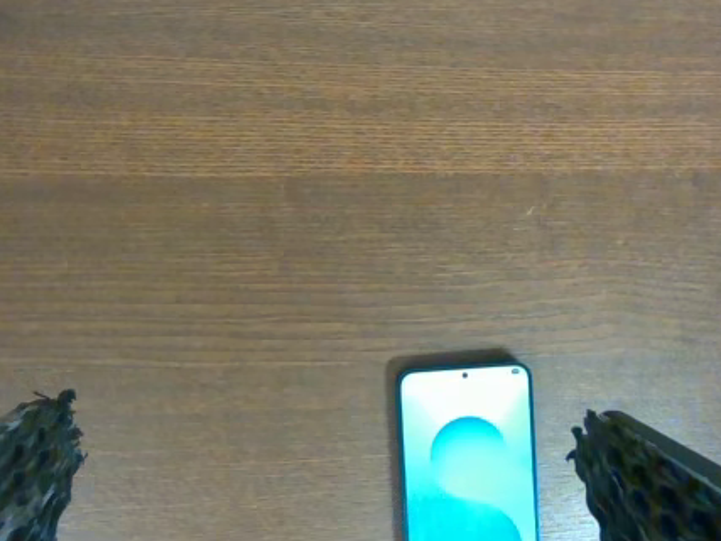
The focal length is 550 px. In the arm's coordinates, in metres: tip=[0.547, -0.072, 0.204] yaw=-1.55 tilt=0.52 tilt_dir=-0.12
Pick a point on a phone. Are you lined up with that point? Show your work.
Phone: at (463, 403)
Spot straight below the gripper: (303, 323)
Error right in the image ≈ 0.088 m
Error up in the image ≈ -0.042 m
Image right, in the arm's axes = (cos(yaw), sin(yaw)) = (cos(-1.55), sin(-1.55)) = (0.021, -1.000)
Image up, in the arm's axes = (-sin(yaw), cos(yaw)) = (1.000, 0.021)
Move = error right × image right + error up × image up = 0.088 × (0.021, -1.000) + (-0.042) × (1.000, 0.021) = (-0.040, -0.089) m
New position = tip + move = (0.547, -0.072) + (-0.040, -0.089) = (0.507, -0.161) m
Distance to move = √((-0.040)² + (-0.089)²) = 0.098 m
Lined up (within 0.02 m)? 0.098 ≥ 0.02, so no
